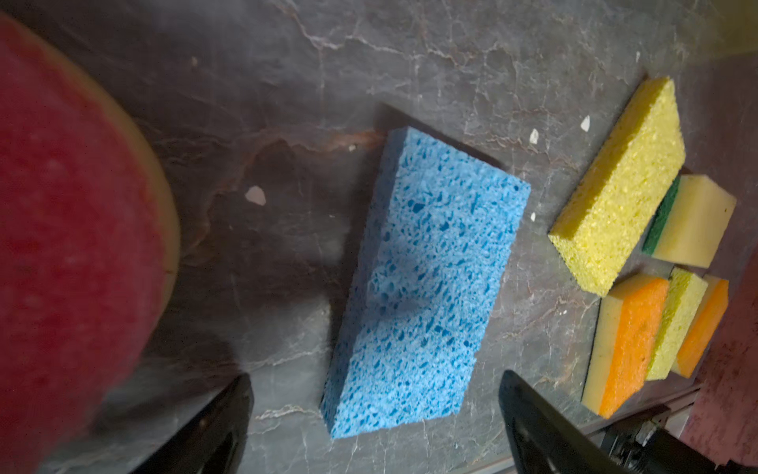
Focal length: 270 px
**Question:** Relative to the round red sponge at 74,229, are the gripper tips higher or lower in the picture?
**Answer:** Lower.

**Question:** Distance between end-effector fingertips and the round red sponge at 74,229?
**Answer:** 87mm.

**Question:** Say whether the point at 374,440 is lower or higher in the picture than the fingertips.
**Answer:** Lower.

